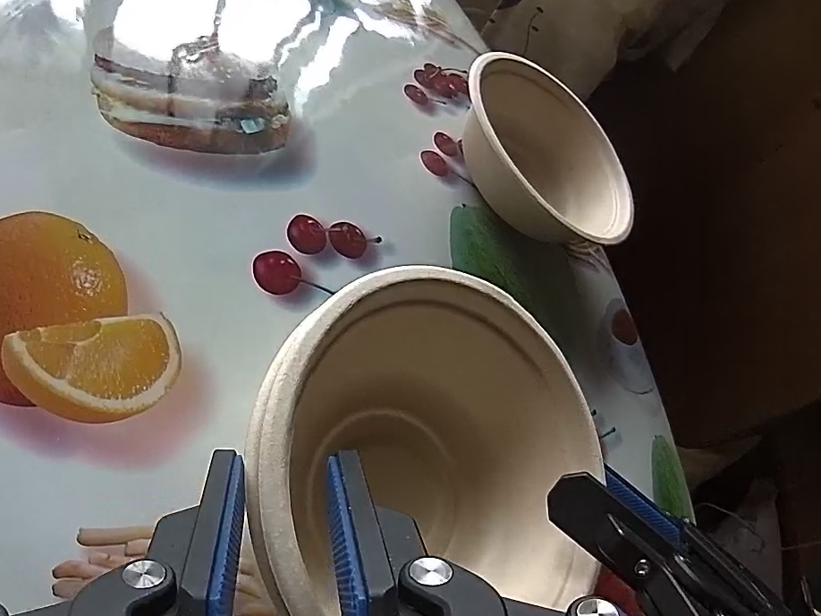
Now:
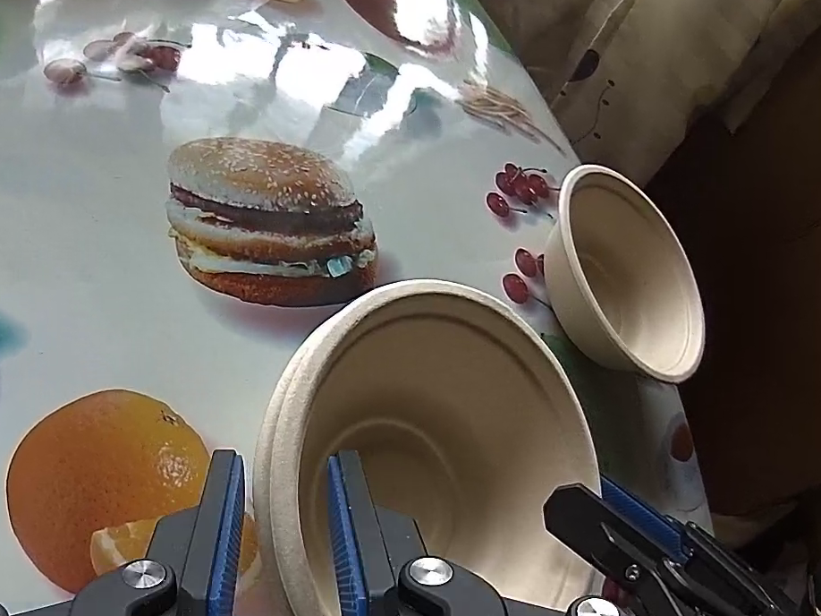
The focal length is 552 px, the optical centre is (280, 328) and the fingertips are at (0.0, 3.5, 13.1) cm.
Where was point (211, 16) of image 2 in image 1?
out of view
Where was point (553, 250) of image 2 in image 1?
[471, 132]
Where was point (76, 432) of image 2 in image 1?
out of view
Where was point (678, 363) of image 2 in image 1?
[608, 229]
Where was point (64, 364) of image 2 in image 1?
out of view
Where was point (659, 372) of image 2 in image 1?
[588, 233]
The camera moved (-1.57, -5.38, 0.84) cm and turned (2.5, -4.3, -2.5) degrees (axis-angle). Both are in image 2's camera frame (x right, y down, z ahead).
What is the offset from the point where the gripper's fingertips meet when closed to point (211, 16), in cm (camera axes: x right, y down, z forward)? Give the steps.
In image 1: out of view, so can't triangulate
Depth ≈ 26.6 cm
Right of the camera ≈ -3.8 cm
Down from the camera ≈ -17.1 cm
Offset = (right, down, depth) - fingertips = (-3.8, -17.1, 26.6) - (0.0, 3.5, 13.1) = (-3.8, -20.6, 13.5) cm
Would the fingertips close on that exact spot? no
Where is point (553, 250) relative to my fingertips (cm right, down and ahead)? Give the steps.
In image 1: (471, 132)
Lens distortion: too large to triangulate
Depth ≈ 26.1 cm
Right of the camera ≈ 14.3 cm
Down from the camera ≈ -4.1 cm
Offset = (right, down, depth) - fingertips = (14.3, -4.1, 26.1) - (0.0, 3.5, 13.1) = (14.3, -7.6, 13.0) cm
Would the fingertips close on that exact spot? no
